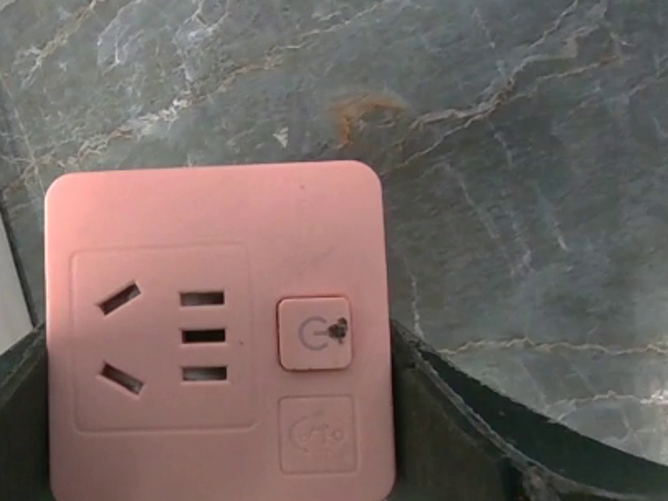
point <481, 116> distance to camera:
174mm
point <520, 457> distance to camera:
82mm
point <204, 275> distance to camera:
117mm
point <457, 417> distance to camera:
97mm
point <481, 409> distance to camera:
99mm
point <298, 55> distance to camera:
187mm
